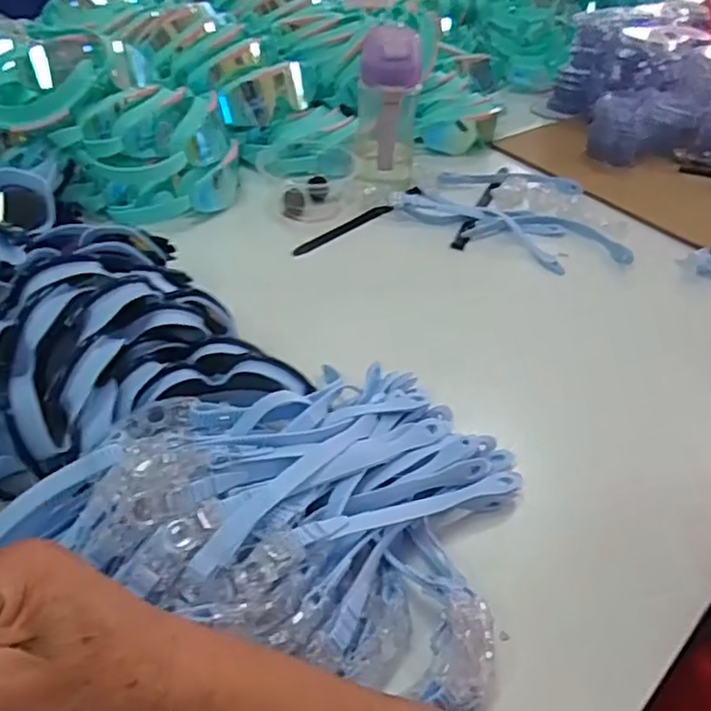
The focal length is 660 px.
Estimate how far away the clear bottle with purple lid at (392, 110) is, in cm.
74.1
